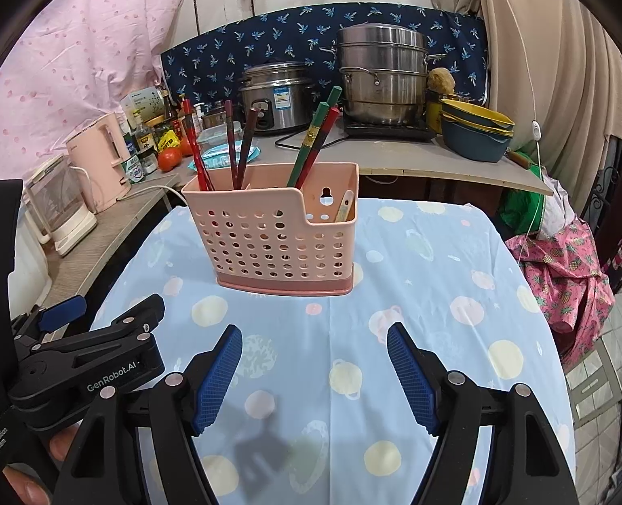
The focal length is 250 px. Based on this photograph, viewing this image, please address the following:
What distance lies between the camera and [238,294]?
0.31 meters

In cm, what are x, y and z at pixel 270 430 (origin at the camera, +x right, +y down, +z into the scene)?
(-3.8, 16.4, 18.7)

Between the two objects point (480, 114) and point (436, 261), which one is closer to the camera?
point (436, 261)

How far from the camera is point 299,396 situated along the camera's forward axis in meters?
0.21

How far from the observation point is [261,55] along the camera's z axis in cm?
79.5

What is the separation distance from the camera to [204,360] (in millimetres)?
83

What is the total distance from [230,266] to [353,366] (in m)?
0.19

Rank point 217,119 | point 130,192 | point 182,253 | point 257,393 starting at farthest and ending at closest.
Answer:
1. point 217,119
2. point 130,192
3. point 182,253
4. point 257,393

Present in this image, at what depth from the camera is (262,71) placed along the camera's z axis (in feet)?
2.08

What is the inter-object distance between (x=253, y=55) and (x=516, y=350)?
4.005ft

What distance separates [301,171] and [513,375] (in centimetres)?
31.2

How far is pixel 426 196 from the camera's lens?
0.68 meters

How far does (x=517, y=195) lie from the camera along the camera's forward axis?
61.1 centimetres

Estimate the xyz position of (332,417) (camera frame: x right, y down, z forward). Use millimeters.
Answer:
(19, 151, 194)

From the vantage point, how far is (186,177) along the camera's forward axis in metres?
0.61

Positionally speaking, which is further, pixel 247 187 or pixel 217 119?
pixel 217 119

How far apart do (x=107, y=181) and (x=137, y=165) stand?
0.618ft

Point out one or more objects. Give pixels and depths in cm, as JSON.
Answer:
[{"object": "small pale spoon handle", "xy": [345, 205], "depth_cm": 27.9}]
